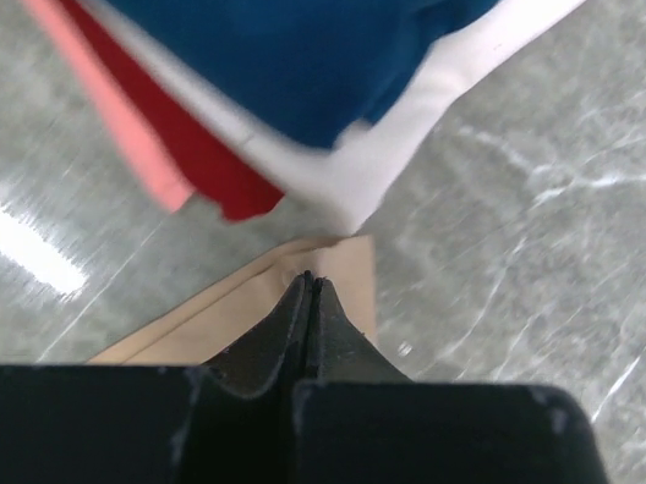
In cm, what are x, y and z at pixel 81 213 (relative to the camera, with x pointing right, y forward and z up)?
(-10.4, 20.8, 1.2)

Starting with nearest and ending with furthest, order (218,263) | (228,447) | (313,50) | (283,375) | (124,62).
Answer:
(228,447) < (283,375) < (313,50) < (124,62) < (218,263)

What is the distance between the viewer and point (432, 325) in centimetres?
26.5

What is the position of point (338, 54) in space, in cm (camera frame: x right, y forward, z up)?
(0.4, 10.9, 4.3)

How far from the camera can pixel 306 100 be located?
11.6 cm

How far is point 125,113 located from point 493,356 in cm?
23.3

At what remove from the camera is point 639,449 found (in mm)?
330

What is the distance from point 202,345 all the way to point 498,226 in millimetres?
169

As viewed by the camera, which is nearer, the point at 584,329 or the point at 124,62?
the point at 124,62

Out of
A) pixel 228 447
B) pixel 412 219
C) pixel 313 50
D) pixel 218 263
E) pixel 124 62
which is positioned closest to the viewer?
pixel 228 447

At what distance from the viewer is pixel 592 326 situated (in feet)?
0.971

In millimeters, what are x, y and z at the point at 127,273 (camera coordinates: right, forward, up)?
(-88, 218, -14)

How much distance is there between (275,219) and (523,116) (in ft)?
0.474

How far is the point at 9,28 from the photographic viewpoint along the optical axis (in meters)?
0.188

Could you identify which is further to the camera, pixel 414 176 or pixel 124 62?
pixel 414 176

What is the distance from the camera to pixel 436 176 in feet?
0.812

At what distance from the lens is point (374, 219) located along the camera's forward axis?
24.3 cm

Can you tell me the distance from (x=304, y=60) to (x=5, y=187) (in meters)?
0.156

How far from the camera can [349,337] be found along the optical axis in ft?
0.315

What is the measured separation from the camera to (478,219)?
10.20 inches

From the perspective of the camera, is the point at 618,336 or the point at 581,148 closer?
the point at 581,148

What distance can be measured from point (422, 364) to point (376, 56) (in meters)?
0.200

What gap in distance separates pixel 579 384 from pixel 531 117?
17.4 centimetres
